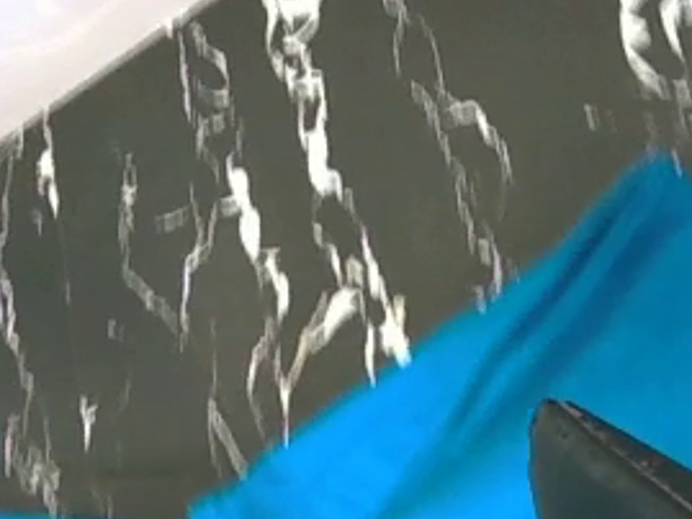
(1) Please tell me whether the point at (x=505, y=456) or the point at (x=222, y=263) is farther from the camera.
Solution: the point at (x=222, y=263)
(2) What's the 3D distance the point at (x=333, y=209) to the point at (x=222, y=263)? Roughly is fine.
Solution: 2 inches
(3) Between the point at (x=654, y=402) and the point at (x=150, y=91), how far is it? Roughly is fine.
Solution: 9 inches
